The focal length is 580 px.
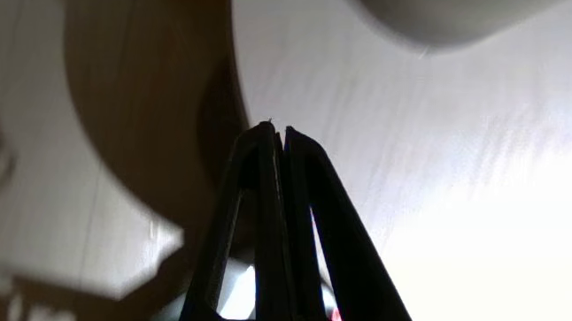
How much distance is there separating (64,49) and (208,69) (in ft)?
0.941

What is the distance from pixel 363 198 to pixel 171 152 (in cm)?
80.4

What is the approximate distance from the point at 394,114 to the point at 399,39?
5.1 cm

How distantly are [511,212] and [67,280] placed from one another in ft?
2.938

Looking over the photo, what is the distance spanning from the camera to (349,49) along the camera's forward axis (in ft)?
1.297

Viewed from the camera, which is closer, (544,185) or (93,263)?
(544,185)

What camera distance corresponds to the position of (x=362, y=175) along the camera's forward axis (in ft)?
1.286

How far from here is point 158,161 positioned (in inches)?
44.60

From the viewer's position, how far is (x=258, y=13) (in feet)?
1.247

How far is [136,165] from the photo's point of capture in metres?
1.121

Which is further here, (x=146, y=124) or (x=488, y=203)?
(x=146, y=124)

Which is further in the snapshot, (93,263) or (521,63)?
(93,263)

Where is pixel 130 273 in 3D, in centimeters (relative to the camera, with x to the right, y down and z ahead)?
(-30.8, 22.2, 110.6)

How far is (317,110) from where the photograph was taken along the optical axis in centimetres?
38.7

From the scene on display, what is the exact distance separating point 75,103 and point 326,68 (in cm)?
83.5

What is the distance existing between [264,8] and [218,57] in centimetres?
79.9

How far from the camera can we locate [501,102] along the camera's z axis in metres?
0.420

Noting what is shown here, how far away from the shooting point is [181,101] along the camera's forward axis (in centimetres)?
115.4

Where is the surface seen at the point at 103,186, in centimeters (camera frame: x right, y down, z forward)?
(-36.1, 5.0, 110.0)

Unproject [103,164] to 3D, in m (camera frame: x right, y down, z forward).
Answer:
(-0.361, 0.006, 1.103)

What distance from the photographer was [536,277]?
0.419 meters
